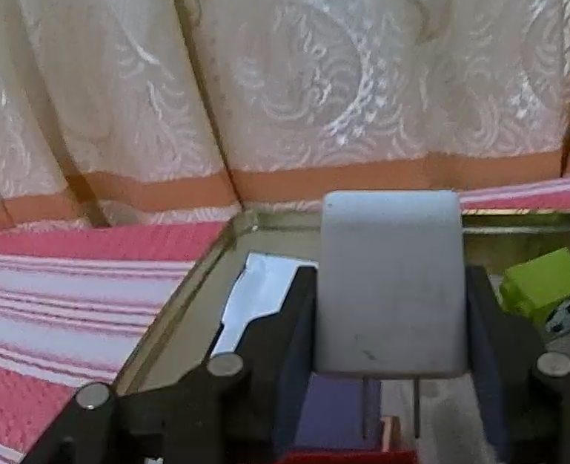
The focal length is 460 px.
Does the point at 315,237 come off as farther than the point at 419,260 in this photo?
Yes

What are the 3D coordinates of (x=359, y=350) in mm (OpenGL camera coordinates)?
(16, -28, -103)

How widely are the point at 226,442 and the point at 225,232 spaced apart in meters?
0.188

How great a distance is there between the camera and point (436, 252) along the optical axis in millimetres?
107

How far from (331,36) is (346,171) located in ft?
0.347

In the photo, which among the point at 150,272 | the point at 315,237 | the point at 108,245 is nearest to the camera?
the point at 315,237

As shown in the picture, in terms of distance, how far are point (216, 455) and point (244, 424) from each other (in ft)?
0.037

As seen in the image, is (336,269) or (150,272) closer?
(336,269)

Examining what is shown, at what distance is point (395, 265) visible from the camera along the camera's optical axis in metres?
0.108

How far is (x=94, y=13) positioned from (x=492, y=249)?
0.309 metres

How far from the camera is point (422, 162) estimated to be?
335 mm

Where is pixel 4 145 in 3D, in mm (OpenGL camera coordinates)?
(-256, 64, -346)

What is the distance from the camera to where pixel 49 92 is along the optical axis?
356 millimetres

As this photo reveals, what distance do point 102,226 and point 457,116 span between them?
33.8 centimetres

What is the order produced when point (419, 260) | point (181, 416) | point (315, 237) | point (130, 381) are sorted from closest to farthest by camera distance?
point (181, 416) < point (419, 260) < point (130, 381) < point (315, 237)

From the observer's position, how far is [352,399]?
159 millimetres

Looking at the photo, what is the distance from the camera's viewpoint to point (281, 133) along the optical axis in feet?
1.091

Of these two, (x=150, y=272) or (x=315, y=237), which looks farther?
(x=150, y=272)

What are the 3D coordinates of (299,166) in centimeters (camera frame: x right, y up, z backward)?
(1.1, 5.0, -34.7)

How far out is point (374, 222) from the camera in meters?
0.113

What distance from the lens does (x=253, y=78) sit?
12.24 inches

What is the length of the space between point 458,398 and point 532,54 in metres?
0.238

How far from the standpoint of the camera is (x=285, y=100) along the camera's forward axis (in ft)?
1.033
